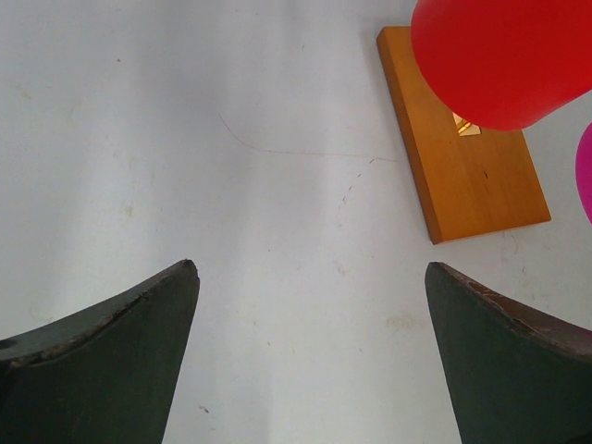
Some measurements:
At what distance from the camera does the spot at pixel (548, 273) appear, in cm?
36.6

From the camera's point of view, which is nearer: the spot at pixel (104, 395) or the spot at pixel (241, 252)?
spot at pixel (104, 395)

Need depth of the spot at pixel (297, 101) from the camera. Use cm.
35.7

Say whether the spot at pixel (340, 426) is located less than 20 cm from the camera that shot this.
no

